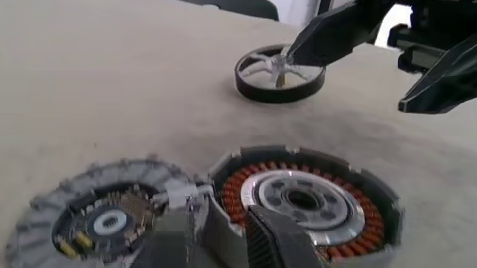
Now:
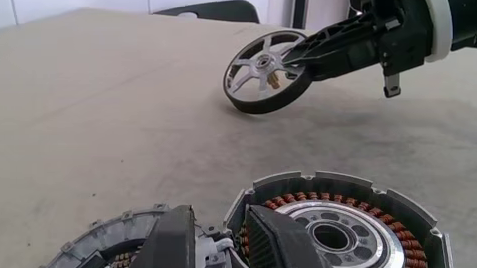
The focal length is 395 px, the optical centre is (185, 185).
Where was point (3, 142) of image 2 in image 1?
[17, 92]
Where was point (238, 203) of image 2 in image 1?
[224, 163]
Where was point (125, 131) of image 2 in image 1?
[133, 98]
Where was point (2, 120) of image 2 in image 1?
[18, 74]
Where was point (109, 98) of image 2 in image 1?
[122, 68]
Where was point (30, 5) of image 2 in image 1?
out of view
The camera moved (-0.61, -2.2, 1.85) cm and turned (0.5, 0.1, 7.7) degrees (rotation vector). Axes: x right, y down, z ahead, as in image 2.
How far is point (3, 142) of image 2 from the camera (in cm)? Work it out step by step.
Same point in image 1: (17, 92)
Lens distortion: small
Corrected for the turn = (17, 92) rotated by (-0.5, -0.1, -7.7) degrees = (6, 119)
Parallax in y = 119 - 142 = -23 px
Pixels from centre = 119 - 185 = -66 px
Depth = (focal length × move down - pixels from centre × move ahead) / parallax = (395 × (-2.2) - (-66) × 1.85) / (-23) = (-869 - (-122.1)) / (-23) = -746.9 / (-23) = 32.5 cm
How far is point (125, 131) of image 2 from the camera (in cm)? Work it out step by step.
Same point in image 1: (133, 98)
Lens distortion: small
Corrected for the turn = (133, 98) rotated by (-0.5, -0.1, -7.7) degrees = (121, 109)
Parallax in y = 109 - 131 = -22 px
Pixels from centre = 109 - 185 = -76 px
Depth = (focal length × move down - pixels from centre × move ahead) / parallax = (395 × (-2.2) - (-76) × 1.85) / (-22) = (-869 - (-140.6)) / (-22) = -728.4 / (-22) = 33.1 cm
